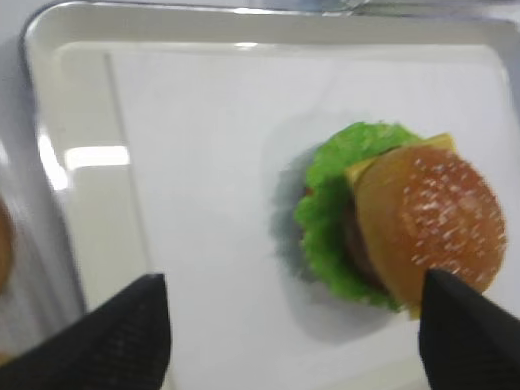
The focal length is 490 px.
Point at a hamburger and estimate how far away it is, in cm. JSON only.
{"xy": [414, 226], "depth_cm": 23.8}
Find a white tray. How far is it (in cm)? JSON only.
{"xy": [169, 194], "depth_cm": 25.7}
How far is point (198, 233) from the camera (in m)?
0.262
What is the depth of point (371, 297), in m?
0.276
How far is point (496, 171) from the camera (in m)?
0.376
